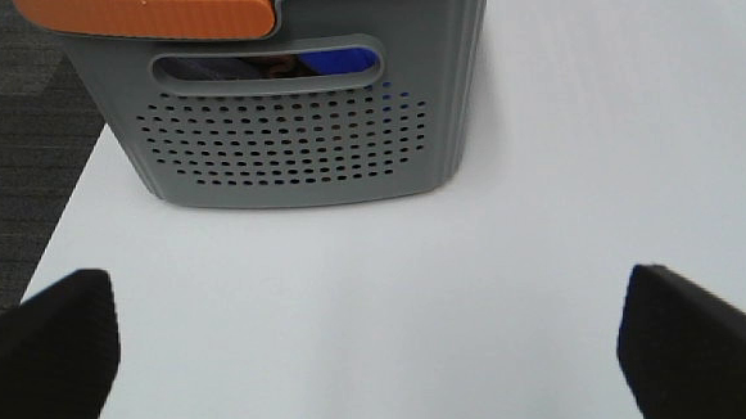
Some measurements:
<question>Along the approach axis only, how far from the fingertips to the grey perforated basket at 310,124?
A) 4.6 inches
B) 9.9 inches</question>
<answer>B</answer>
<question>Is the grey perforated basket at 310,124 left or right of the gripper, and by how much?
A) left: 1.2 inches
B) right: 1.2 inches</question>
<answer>A</answer>
